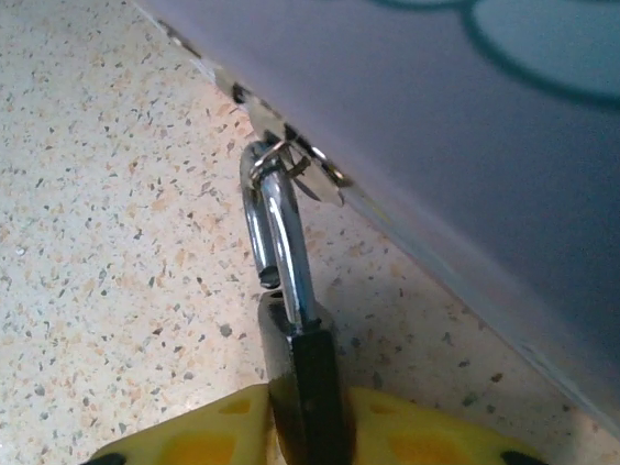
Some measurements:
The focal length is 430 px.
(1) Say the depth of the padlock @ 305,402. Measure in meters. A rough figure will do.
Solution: That's 0.07 meters.
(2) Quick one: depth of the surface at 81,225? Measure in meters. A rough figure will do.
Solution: About 0.15 meters from the camera.
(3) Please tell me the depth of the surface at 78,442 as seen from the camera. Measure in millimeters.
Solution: 122 millimeters from the camera.
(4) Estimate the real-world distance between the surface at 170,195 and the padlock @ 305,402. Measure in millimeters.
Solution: Estimated: 86 millimeters.
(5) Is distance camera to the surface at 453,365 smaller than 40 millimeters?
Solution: nope
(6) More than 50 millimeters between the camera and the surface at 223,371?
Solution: yep
